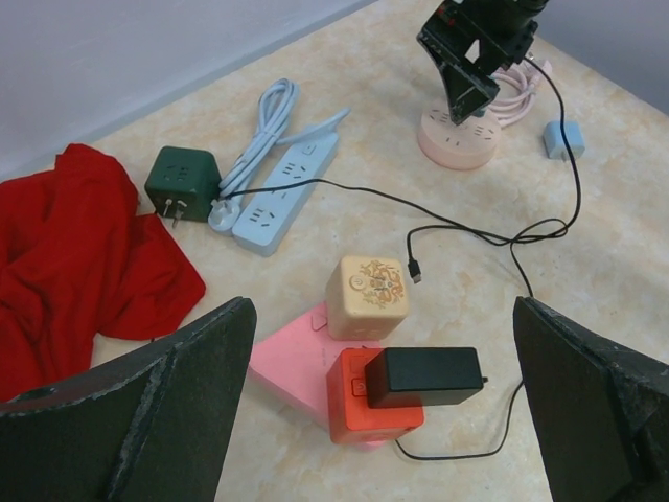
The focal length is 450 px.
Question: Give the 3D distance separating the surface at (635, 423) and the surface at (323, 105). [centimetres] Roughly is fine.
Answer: About 58 centimetres.

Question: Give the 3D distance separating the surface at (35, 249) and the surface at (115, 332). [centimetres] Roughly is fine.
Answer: About 10 centimetres.

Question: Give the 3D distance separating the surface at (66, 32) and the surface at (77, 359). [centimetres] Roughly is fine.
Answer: About 35 centimetres.

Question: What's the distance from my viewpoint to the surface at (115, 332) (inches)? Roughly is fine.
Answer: Looks like 17 inches.

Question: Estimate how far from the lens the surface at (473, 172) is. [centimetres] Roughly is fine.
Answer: The depth is 55 centimetres.

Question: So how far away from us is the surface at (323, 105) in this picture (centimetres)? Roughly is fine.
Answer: 61 centimetres from the camera.

